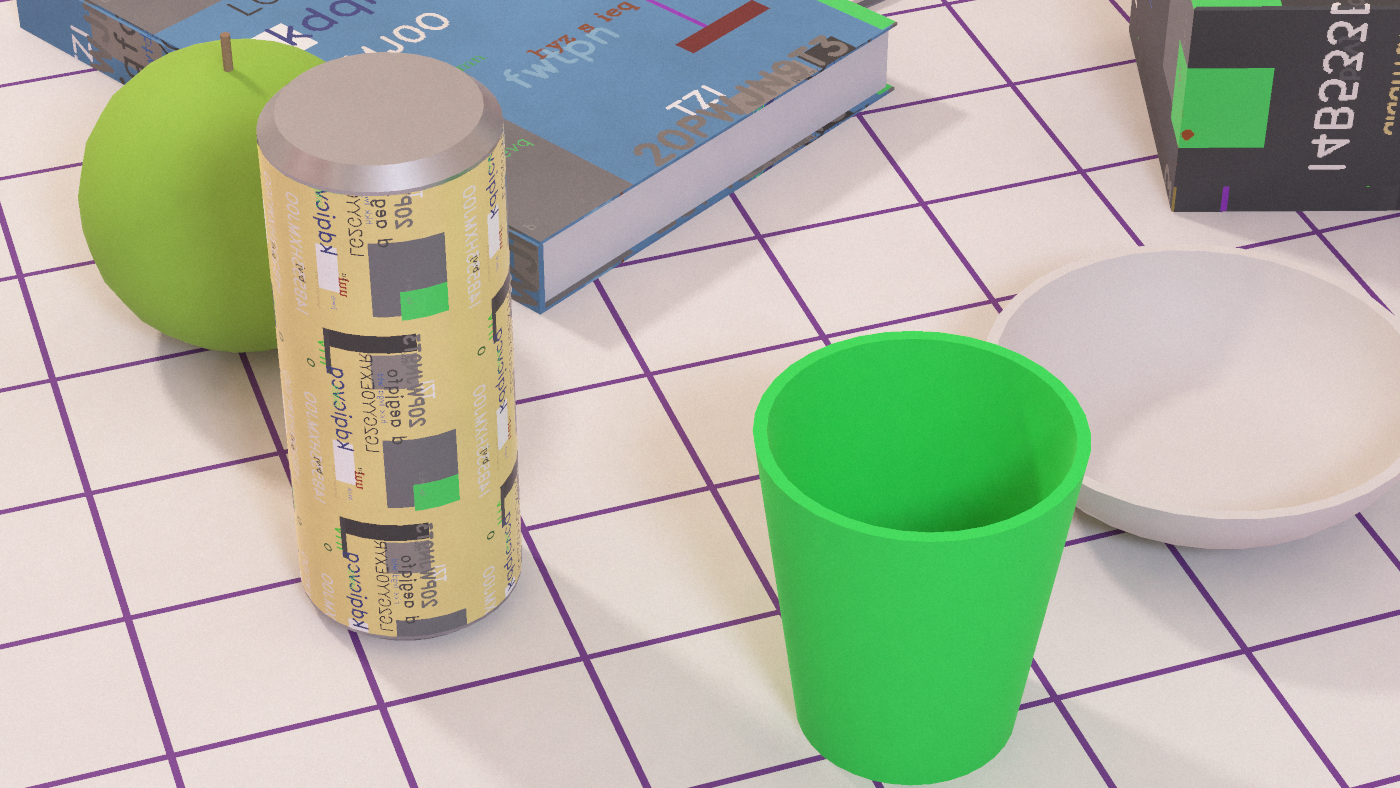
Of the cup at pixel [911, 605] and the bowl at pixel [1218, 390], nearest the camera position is the cup.
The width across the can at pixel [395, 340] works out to 52 mm.
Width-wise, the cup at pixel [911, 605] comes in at 64 mm.
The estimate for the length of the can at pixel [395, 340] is 139 mm.
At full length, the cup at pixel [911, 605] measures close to 99 mm.
